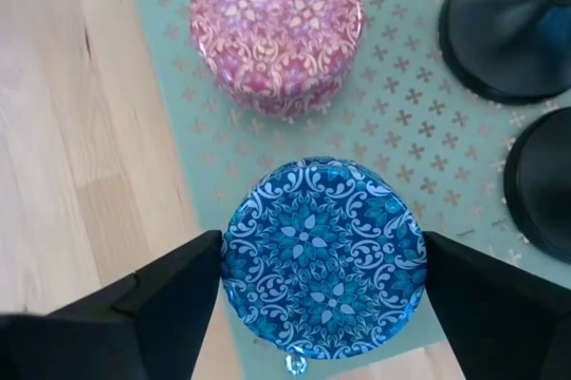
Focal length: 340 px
Operator: I want to know how far the blue tin at x=324, y=253 is from the camera. In centimeters, please. A rough figure will do.
Robot: 10
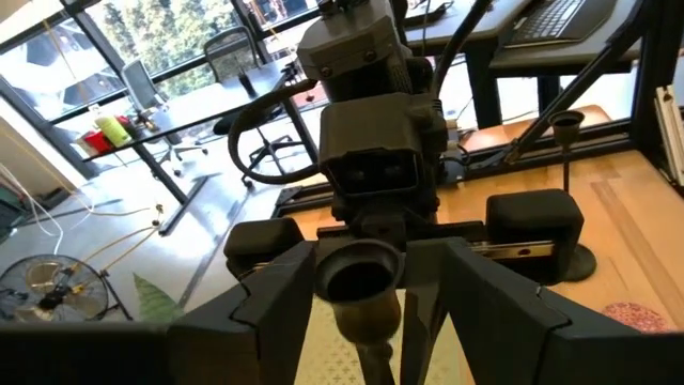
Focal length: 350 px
Operator: I want to know how far the holder at x=361, y=280 is from the camera. In centimeters, please. A rough figure will do.
Robot: 12
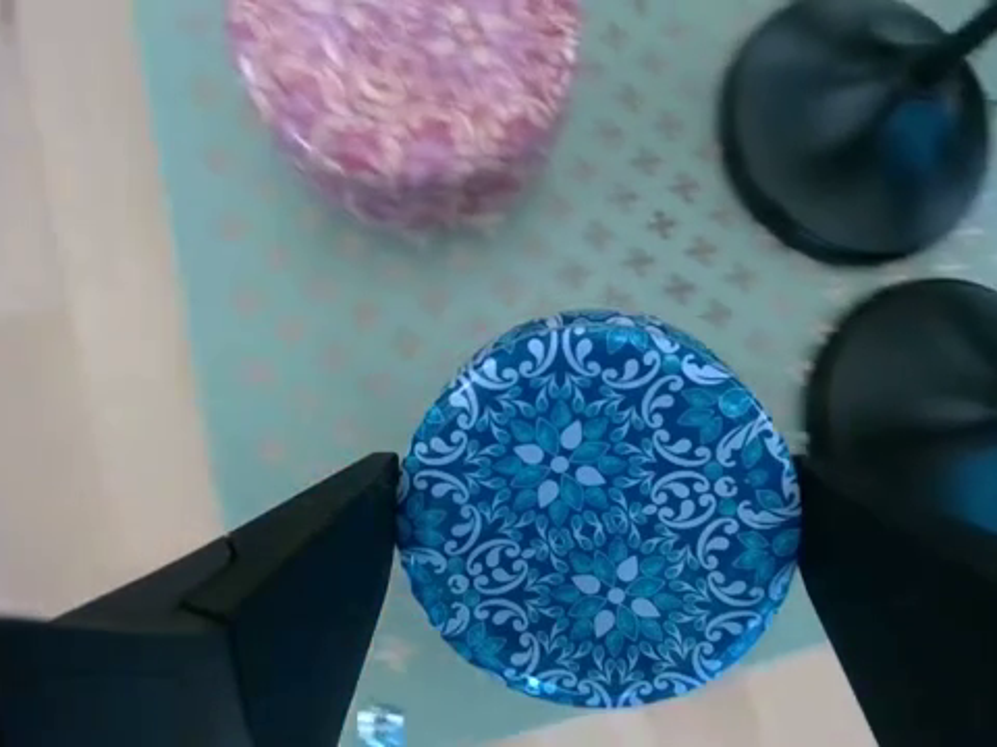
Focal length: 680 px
Operator: I want to know how far the blue patterned tin at x=599, y=505 is from the camera. In centimeters, please. A rough figure will do.
Robot: 10
